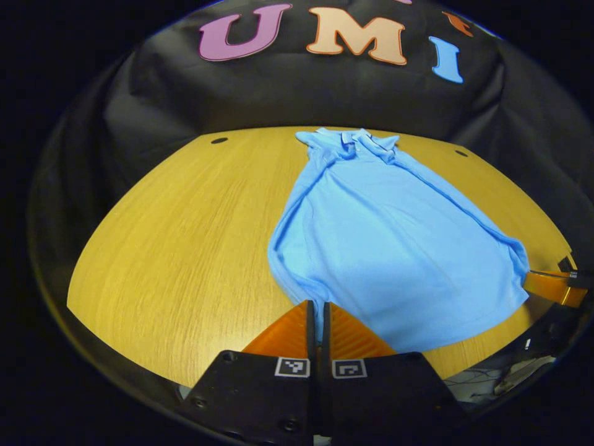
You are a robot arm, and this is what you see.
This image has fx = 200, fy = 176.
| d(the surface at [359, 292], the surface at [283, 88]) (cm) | 65 |
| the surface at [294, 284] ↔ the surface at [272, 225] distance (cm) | 9 |
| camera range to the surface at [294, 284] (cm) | 16 |
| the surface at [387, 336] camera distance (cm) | 12 |
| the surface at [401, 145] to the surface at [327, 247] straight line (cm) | 47 |
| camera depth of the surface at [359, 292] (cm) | 15 |
